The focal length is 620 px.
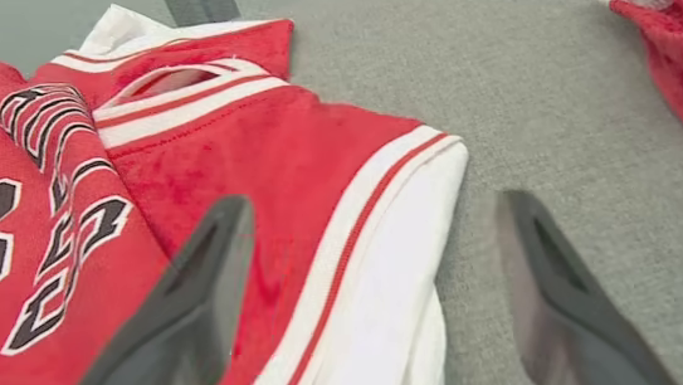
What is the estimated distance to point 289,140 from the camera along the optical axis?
23.0cm

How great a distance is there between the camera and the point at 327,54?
320 mm

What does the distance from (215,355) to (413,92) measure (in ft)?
0.665

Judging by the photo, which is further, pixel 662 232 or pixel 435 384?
pixel 662 232

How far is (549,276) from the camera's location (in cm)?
8.4

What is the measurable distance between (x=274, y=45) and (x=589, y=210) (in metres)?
0.189

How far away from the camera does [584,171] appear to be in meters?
0.213

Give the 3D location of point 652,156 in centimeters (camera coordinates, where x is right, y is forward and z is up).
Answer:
(10.6, 20.9, 1.2)

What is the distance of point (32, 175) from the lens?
11.59 inches

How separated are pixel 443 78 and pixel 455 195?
0.271ft

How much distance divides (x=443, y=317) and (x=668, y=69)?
135 mm

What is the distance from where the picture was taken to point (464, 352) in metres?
0.177

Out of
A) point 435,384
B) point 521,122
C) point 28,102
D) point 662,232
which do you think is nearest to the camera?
point 435,384

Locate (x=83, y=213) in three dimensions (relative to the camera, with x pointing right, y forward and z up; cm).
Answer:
(-8.9, 21.7, -0.7)

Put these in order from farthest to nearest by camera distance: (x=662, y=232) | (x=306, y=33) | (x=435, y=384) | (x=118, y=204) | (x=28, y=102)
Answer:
(x=306, y=33), (x=28, y=102), (x=118, y=204), (x=662, y=232), (x=435, y=384)

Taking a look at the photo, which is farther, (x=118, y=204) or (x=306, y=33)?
(x=306, y=33)

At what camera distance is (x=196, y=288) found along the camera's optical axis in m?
0.086

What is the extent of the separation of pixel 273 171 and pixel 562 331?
0.157 metres

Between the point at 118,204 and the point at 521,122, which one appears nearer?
the point at 118,204

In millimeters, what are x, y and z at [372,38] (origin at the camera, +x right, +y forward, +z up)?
(16, 321, 81)

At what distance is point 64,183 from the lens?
0.255 meters

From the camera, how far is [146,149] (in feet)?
0.795

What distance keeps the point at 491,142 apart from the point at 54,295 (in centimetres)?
16.8
